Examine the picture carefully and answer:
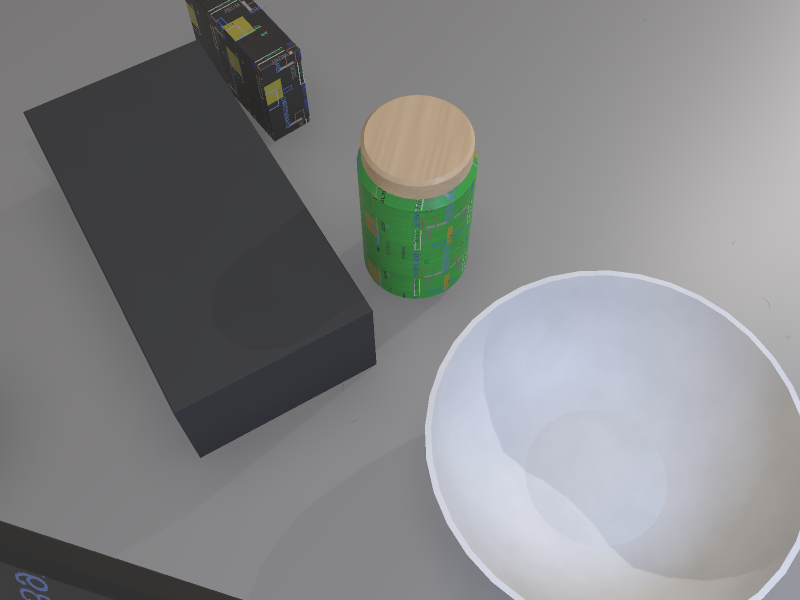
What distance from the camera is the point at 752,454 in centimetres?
47.6

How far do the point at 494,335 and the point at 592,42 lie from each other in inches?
10.67

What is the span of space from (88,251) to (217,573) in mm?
220

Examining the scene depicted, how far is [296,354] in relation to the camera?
46.9 centimetres

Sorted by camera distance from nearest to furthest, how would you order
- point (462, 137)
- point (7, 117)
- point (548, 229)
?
point (462, 137), point (548, 229), point (7, 117)

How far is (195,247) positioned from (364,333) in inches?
4.00

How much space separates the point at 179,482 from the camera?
50.3 cm

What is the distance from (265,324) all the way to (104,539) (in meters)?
0.145

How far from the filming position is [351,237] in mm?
577

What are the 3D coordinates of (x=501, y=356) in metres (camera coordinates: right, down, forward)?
(0.055, 0.031, 0.502)

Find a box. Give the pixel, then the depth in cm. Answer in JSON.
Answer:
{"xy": [254, 61], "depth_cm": 55.5}

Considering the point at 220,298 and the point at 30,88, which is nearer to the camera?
the point at 220,298

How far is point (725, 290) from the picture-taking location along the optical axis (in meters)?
0.557

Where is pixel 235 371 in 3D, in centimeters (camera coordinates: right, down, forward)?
(-8.2, 3.6, 45.9)

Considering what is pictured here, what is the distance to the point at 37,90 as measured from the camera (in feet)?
2.084

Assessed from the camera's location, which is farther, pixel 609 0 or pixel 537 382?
pixel 609 0

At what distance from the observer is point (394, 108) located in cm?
47.3

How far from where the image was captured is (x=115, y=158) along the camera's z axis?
0.522 meters
